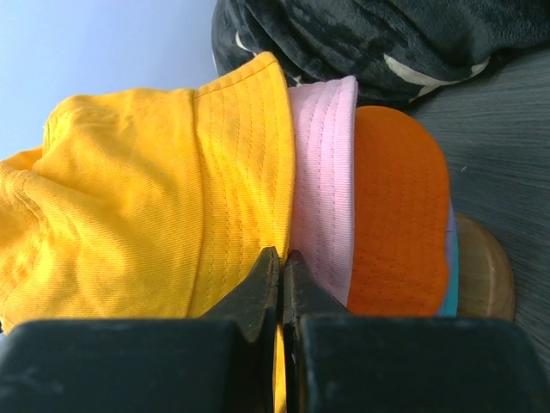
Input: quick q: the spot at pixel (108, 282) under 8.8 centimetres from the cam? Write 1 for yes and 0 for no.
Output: 0
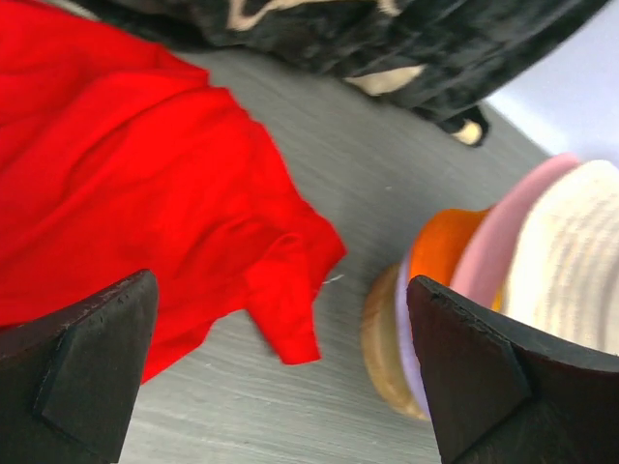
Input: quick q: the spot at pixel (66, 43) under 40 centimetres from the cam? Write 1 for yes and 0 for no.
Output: 1
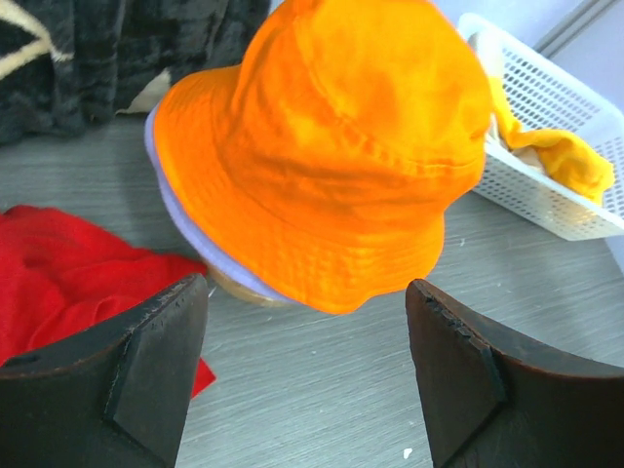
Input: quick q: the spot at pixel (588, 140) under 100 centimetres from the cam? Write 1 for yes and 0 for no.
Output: 1
